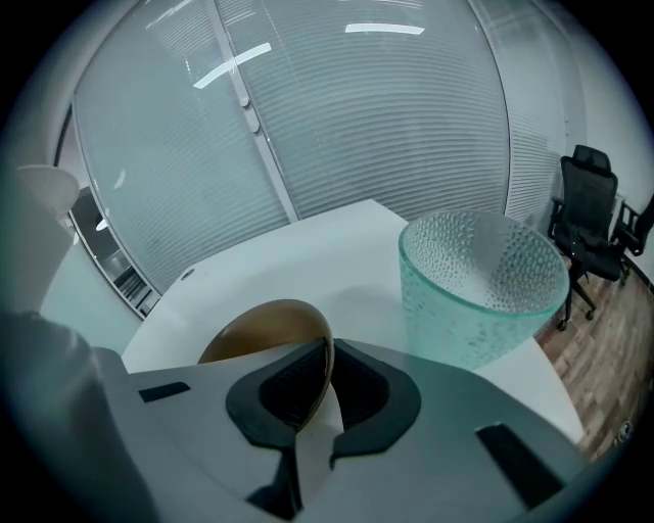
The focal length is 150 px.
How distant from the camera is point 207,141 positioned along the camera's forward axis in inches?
15.12

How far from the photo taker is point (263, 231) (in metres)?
0.595

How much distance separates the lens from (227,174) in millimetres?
461

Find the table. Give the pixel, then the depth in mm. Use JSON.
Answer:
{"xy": [307, 255], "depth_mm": 301}

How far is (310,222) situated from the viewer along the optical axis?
44.9 cm

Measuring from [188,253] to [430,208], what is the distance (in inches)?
45.03

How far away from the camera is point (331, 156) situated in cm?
46.0

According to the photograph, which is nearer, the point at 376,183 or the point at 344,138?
the point at 344,138

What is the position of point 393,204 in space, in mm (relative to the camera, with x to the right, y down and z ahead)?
(264, -217, 556)

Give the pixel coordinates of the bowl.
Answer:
(260, 331)

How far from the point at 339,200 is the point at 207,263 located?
1.761 feet

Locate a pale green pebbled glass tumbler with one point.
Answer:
(480, 287)

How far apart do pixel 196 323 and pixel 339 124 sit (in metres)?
0.659

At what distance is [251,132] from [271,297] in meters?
0.501

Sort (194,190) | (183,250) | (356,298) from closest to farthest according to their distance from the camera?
(356,298), (194,190), (183,250)

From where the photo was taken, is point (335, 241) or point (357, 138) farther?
point (357, 138)

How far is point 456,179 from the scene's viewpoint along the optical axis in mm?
493

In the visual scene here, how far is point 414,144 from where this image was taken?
0.431 meters

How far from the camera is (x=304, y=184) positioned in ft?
1.657

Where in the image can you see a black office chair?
[586,231]

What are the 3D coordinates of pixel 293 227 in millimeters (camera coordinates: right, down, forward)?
(-100, -101, 459)
